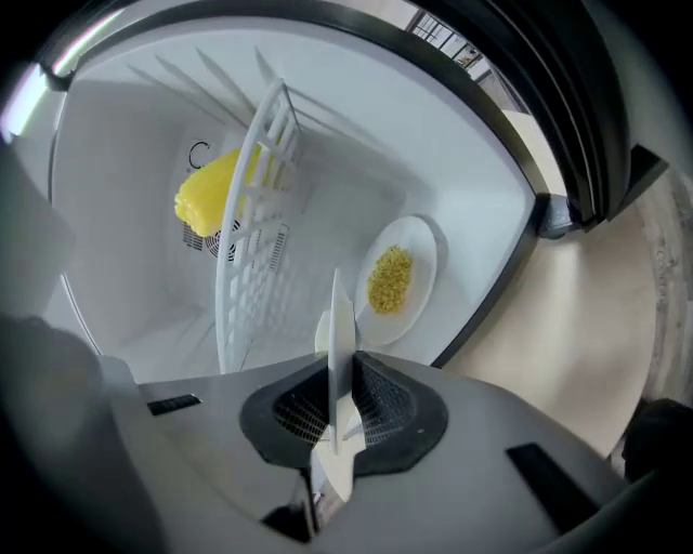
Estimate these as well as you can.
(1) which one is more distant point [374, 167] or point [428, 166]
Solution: Point [374, 167]
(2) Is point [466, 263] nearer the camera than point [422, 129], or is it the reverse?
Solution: Point [422, 129]
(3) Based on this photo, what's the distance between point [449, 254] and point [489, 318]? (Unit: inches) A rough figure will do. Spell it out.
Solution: Three inches
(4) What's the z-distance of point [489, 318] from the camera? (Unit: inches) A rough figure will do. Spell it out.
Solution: Five inches
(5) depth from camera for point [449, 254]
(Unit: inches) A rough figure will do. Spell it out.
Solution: Five inches
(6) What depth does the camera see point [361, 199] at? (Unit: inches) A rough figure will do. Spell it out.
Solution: Ten inches
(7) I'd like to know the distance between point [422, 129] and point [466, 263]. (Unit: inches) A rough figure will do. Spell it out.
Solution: Four inches
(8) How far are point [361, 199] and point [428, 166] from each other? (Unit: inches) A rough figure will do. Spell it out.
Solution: Six inches
